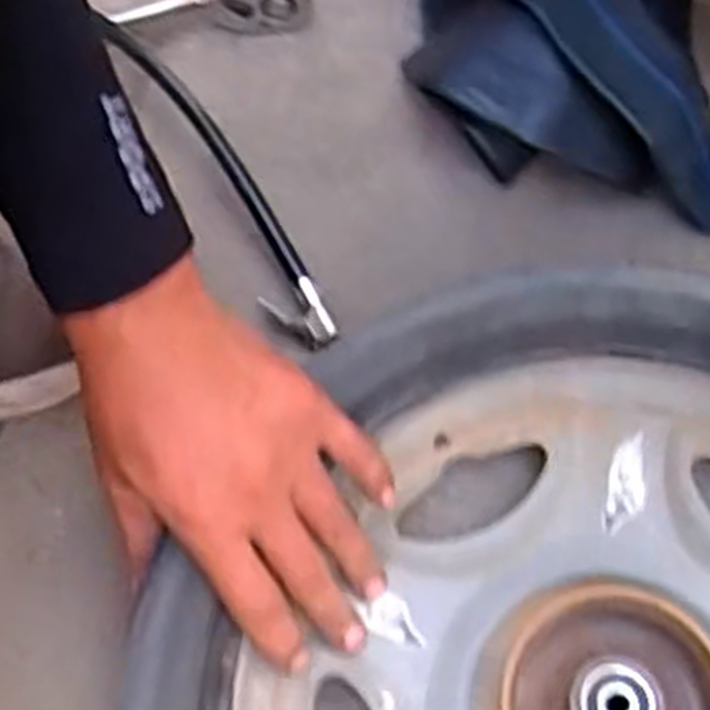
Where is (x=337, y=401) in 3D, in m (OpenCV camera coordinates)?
(-0.007, 0.020, 0.475)

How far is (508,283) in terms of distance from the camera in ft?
1.620

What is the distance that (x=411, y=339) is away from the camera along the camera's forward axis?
48.2 centimetres

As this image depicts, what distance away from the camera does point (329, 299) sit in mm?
566

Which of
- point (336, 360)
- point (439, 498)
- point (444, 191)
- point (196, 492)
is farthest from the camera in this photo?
point (444, 191)

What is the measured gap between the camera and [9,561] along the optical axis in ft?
1.799

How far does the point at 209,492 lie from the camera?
1.415 ft

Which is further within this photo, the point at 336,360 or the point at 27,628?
the point at 27,628

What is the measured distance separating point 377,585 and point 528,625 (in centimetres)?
7.0

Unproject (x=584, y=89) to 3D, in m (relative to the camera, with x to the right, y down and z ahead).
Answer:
(0.115, -0.133, 0.533)

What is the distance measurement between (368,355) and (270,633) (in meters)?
0.123

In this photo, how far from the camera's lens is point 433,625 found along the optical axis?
0.488 meters

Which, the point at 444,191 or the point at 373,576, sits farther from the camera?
the point at 444,191

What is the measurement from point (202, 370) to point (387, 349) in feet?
0.283

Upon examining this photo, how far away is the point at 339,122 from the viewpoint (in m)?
0.609

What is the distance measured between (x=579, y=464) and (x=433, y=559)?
8.2 cm

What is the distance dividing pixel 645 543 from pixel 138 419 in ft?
0.768

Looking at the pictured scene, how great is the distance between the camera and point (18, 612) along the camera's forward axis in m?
0.539

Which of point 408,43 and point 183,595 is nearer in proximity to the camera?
point 183,595

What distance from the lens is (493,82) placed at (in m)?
0.550

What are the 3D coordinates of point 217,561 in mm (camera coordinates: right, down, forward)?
(-54, 81, 435)

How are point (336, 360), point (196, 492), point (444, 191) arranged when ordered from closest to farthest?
point (196, 492) → point (336, 360) → point (444, 191)

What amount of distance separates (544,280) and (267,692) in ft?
0.708
